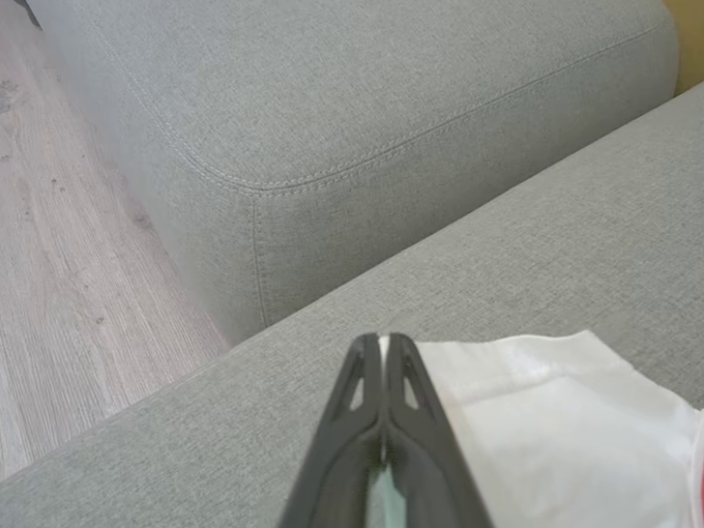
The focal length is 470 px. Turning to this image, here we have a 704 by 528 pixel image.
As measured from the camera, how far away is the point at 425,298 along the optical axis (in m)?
0.233

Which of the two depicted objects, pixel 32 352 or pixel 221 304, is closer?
pixel 221 304

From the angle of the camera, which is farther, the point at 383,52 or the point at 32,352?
the point at 32,352

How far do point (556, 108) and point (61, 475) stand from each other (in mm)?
447

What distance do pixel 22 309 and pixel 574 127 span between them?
0.761m

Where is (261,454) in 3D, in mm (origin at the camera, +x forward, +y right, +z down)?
(182, -36, 75)

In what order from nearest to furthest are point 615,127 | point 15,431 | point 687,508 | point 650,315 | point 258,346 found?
point 687,508, point 650,315, point 258,346, point 615,127, point 15,431

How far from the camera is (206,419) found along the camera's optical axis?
203mm

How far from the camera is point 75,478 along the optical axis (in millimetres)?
197

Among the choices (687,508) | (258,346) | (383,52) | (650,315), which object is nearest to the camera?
(687,508)

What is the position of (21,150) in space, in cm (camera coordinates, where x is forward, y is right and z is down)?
(94.7, -62.9, -21.6)

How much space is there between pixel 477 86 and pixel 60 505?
388mm

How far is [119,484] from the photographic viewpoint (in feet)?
0.614

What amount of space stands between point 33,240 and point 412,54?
2.292ft

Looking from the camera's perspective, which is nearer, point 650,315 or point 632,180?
point 650,315

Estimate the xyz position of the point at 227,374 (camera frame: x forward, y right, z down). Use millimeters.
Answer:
(224, -59, 53)

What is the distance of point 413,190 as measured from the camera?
374 millimetres

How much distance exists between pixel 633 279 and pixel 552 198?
0.080 metres

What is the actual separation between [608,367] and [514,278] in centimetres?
7.0

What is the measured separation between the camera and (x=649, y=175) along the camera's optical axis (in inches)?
10.88

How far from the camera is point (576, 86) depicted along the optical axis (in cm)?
43.2

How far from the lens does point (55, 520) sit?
182mm

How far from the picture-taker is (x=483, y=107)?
0.391m
